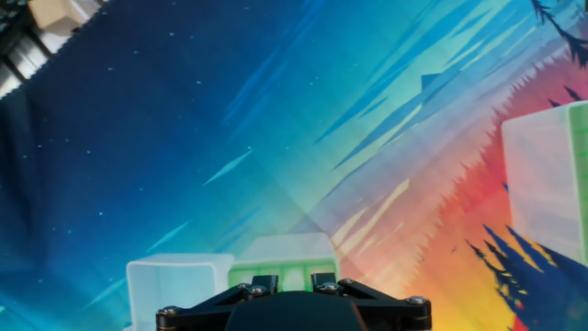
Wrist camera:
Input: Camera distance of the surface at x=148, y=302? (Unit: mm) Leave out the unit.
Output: 387
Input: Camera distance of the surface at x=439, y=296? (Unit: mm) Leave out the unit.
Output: 448
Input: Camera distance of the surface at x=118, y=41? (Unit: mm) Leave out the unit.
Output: 451
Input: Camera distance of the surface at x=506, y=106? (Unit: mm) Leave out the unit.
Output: 439
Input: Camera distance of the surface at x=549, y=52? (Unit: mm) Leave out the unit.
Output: 435
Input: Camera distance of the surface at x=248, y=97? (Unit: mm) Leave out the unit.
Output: 448
